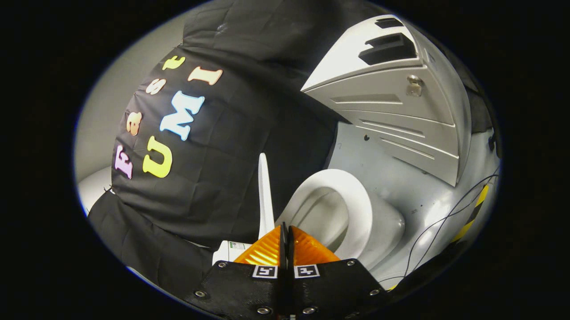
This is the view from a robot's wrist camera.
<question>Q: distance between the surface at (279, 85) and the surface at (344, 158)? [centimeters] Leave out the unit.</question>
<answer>79</answer>
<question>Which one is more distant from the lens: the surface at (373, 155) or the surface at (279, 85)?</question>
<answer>surface at (279, 85)</answer>
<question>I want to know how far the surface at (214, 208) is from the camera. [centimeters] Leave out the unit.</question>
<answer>93</answer>
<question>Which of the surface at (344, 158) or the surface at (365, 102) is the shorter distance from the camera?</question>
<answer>surface at (365, 102)</answer>
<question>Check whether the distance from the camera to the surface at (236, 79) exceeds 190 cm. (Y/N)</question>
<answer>N</answer>
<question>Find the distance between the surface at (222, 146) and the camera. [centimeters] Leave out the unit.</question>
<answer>91</answer>
